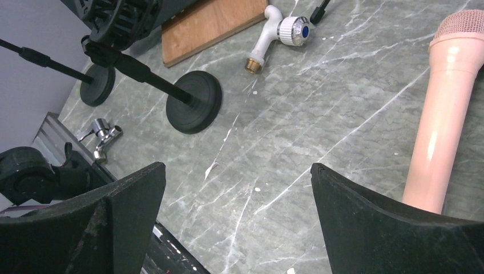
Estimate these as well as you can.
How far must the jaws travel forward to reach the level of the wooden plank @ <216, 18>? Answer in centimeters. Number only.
35.3
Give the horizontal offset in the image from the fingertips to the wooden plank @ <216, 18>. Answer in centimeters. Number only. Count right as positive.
-4.9
